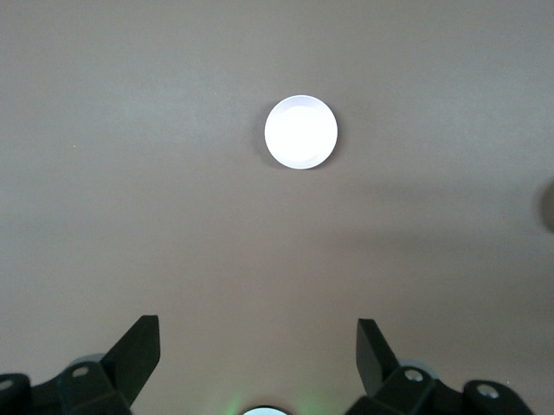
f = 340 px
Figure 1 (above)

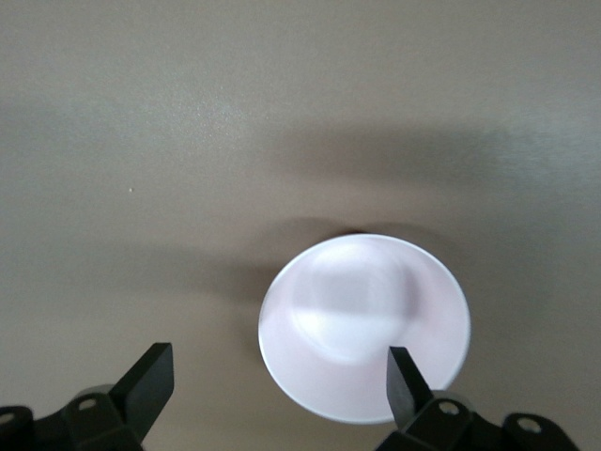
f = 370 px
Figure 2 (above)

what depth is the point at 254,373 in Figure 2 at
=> 26.5 centimeters
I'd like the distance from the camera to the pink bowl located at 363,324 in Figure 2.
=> 24.9 centimeters
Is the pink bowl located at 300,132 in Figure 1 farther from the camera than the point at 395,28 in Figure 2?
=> Yes
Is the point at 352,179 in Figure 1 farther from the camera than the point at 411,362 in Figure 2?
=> Yes
